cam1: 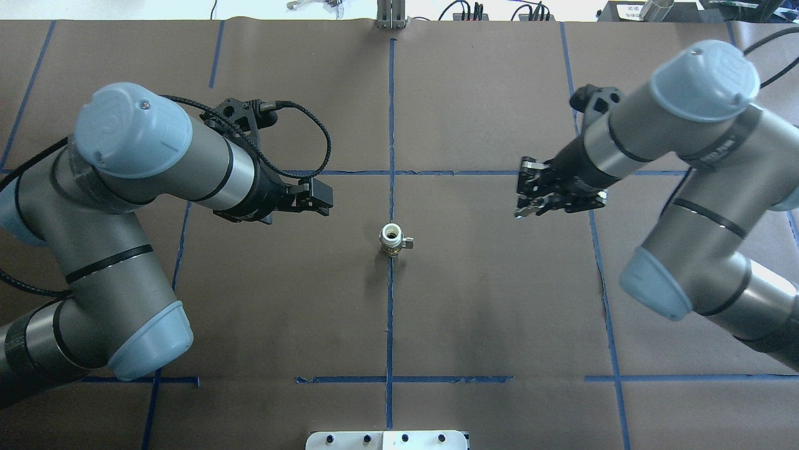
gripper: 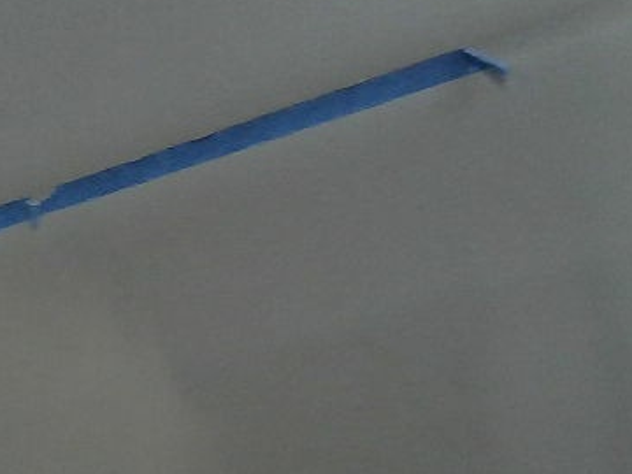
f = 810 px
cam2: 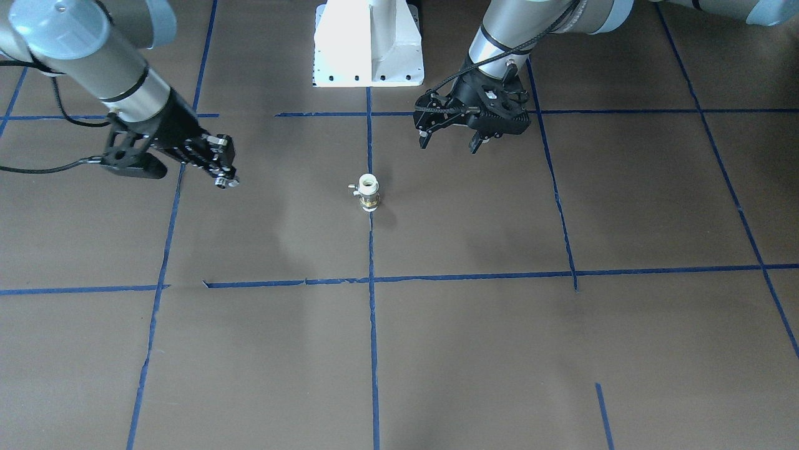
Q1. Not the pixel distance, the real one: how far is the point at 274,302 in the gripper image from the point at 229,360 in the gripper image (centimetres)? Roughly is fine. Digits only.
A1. 3

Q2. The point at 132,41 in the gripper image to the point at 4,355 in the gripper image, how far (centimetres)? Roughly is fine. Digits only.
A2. 14

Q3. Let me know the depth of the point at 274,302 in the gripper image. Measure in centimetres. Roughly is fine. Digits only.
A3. 31

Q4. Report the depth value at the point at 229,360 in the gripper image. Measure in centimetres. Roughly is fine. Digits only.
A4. 32

